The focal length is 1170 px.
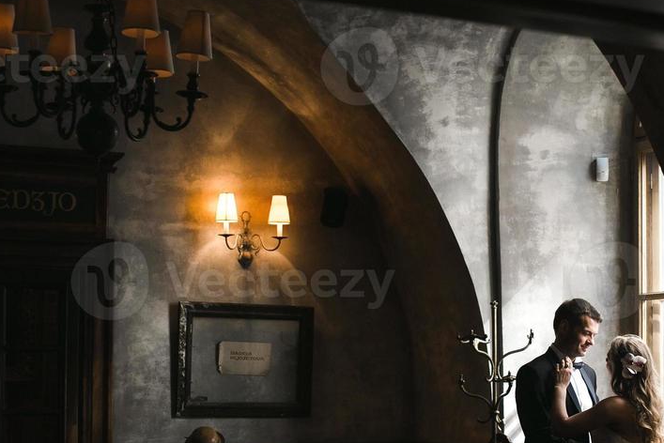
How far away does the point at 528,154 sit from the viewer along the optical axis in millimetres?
7000

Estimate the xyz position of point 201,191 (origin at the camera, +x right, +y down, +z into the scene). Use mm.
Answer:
(-821, -183, 7538)

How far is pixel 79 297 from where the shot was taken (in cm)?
723

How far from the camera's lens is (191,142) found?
754 centimetres

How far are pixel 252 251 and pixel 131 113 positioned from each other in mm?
1907

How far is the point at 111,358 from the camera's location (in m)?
7.22

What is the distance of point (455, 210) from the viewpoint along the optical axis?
6919mm

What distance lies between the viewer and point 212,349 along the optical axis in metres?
7.47

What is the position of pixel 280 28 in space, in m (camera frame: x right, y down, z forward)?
(-0.29, -1.12, 6.97)

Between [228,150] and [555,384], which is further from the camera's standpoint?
[228,150]

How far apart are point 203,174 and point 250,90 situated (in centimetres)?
64

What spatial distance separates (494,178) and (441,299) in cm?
86

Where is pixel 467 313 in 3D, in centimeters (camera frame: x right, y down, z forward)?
(82, 56, 703)

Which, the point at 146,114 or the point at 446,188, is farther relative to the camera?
the point at 446,188

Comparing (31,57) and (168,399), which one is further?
(168,399)

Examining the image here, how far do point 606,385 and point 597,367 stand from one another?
0.12 metres

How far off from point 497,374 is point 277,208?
73.0 inches

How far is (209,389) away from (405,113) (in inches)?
84.8

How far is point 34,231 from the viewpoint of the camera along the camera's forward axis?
714 centimetres

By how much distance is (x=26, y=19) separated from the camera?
5.15m

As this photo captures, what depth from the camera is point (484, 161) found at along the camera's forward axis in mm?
7021
